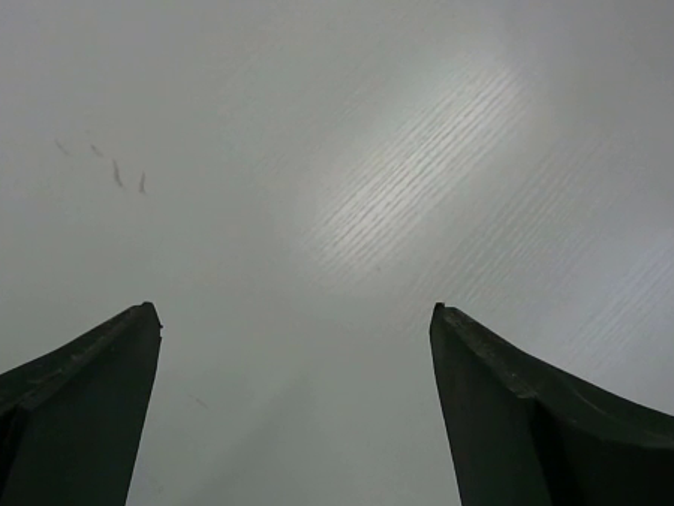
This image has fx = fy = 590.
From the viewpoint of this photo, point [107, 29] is fifteen inches away.
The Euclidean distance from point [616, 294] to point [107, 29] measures fifteen inches.
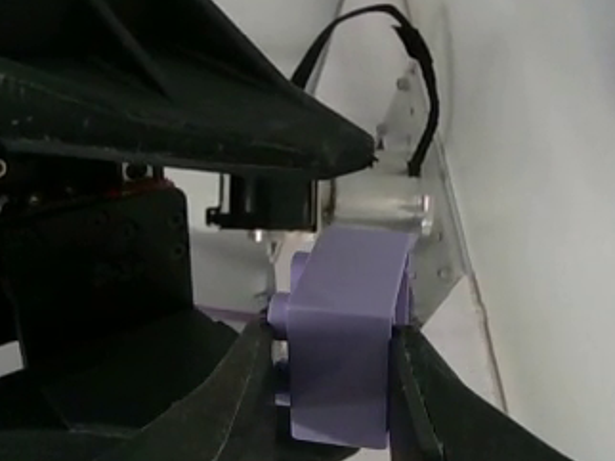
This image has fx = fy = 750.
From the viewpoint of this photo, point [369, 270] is six inches away.
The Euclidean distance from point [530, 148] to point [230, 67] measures twelve inches.
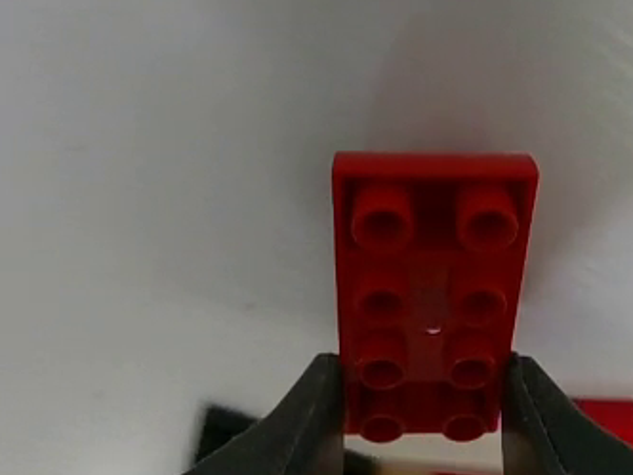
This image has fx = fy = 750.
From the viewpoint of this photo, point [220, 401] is eight inches away.
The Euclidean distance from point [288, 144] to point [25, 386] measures four inches.
